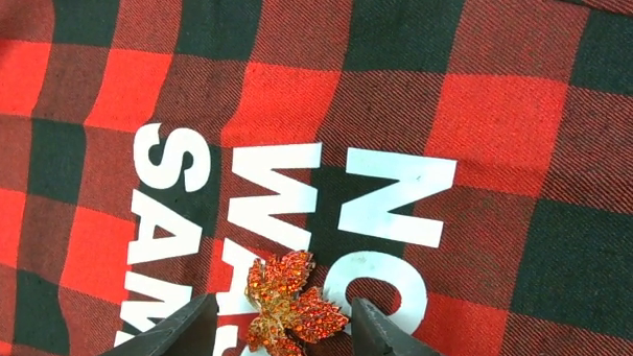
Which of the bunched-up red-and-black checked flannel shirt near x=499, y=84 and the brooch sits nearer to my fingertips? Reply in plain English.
I'd say the brooch.
